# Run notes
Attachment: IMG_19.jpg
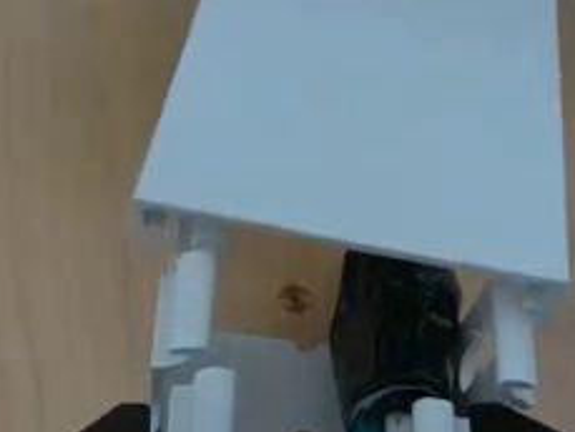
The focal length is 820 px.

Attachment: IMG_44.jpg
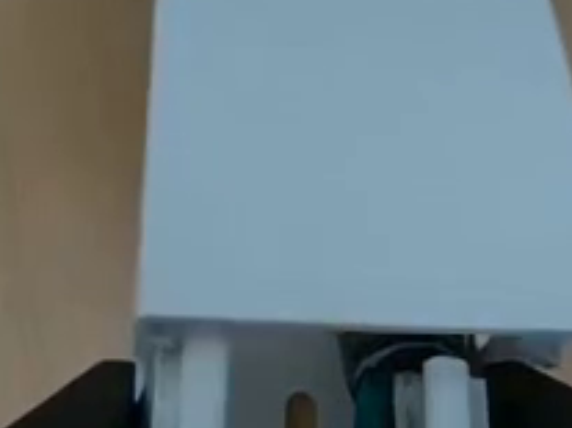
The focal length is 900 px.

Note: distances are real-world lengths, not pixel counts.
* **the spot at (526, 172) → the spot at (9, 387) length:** 7 cm.
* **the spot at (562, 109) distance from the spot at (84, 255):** 7 cm.
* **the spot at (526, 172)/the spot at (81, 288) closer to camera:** The spot at (526, 172).
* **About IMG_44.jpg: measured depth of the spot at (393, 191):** 10 cm.
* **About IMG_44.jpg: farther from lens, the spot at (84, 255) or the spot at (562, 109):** The spot at (84, 255).
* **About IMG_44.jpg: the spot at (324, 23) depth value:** 11 cm.
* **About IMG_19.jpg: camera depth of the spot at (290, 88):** 10 cm.
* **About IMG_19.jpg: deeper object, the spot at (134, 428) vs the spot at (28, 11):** The spot at (28, 11).
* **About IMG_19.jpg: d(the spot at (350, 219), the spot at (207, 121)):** 2 cm.
